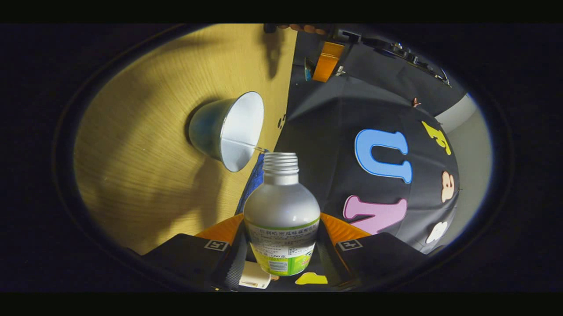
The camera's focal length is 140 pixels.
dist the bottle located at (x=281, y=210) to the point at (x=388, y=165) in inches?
Roughly 22.8 inches.
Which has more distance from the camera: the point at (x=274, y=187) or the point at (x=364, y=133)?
The point at (x=364, y=133).
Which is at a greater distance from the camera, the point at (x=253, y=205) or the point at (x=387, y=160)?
The point at (x=387, y=160).
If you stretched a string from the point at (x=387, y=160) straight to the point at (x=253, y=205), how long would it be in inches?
Roughly 23.8 inches.
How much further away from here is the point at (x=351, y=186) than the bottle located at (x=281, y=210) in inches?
Roughly 15.4 inches.
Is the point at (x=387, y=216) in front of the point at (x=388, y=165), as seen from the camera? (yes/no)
Yes.
